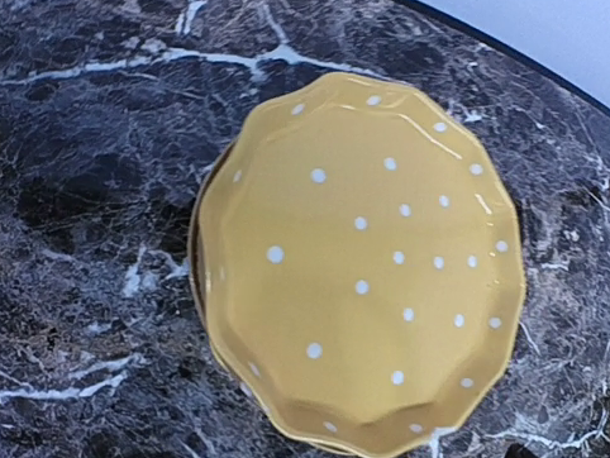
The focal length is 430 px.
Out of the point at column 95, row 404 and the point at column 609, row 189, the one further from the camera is the point at column 609, row 189.
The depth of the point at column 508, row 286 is 24.5 cm.
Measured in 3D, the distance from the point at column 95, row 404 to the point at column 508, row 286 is 24.3 cm.
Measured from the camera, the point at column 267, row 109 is 19.0 cm away.
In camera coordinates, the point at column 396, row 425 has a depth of 20.1 cm.
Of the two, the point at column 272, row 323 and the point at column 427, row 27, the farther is the point at column 427, row 27.
